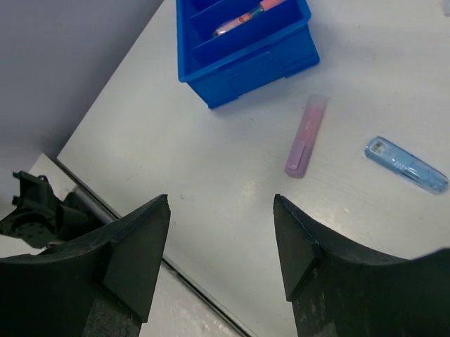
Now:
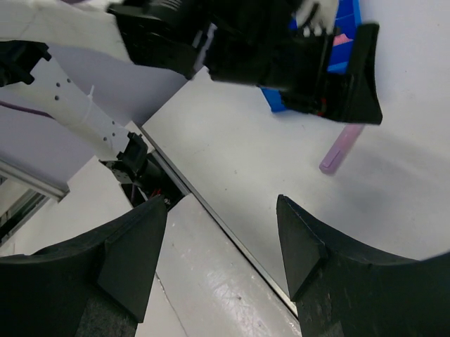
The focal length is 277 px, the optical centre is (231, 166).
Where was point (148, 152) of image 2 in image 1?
[67, 190]
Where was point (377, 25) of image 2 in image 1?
moved
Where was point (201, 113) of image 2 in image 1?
[126, 127]
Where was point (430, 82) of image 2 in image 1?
[391, 36]
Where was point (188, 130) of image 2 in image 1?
[114, 152]
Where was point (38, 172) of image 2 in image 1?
out of view
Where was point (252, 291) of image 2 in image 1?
out of view
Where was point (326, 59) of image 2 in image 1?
moved
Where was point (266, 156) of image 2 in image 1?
[215, 168]
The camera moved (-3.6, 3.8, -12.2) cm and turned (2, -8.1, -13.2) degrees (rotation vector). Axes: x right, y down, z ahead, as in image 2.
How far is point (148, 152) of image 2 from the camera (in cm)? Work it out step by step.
In image 1: (67, 190)
Lens distortion: small
With the camera's turn undone = (67, 190) rotated by (-2, 8.1, 13.2) degrees = (114, 166)
Parallax in x = 114 - 148 = -34 px
Pixels from centre = 114 - 231 = -117 px
Depth = (focal length * move right - pixels from centre * move ahead) / parallax = (277 * (-3.6) - (-117) * (-12.2)) / (-34) = (-997.2 - 1427.4) / (-34) = -2424.6 / (-34) = 71.3 cm
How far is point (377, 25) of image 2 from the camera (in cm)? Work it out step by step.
In image 1: it moved, so can't triangulate
Depth by eye ≈ 25.6 cm
